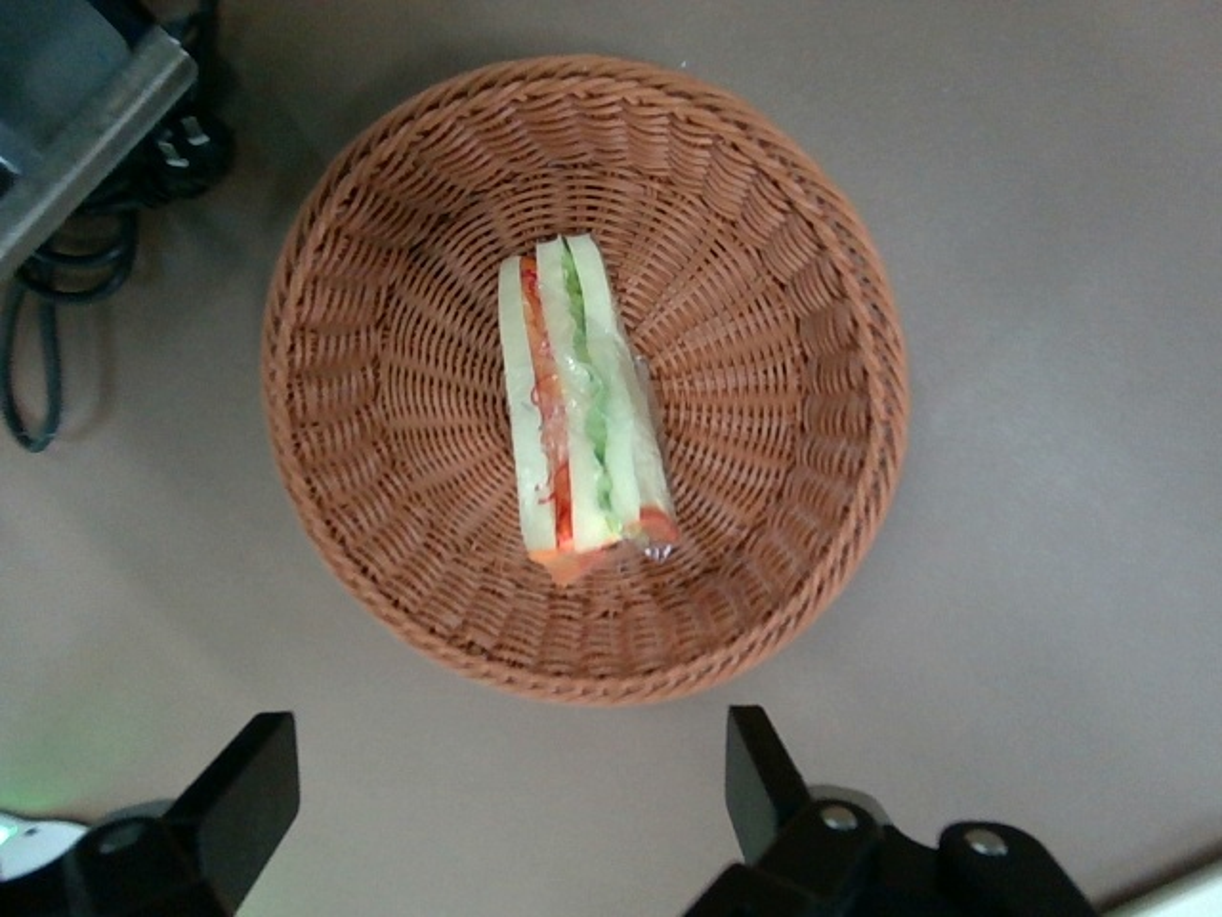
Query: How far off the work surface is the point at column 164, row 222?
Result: 0 millimetres
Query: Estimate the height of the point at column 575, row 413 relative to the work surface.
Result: 97 millimetres
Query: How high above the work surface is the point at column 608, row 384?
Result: 87 millimetres
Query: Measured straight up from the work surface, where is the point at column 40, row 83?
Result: 58 millimetres
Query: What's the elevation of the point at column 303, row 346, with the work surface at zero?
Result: 45 millimetres
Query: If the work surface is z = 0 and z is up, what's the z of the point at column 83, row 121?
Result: 72 millimetres
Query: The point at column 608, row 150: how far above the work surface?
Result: 23 millimetres
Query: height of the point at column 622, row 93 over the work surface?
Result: 54 millimetres
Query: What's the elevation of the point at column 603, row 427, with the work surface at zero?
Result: 101 millimetres
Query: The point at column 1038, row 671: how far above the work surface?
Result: 0 millimetres
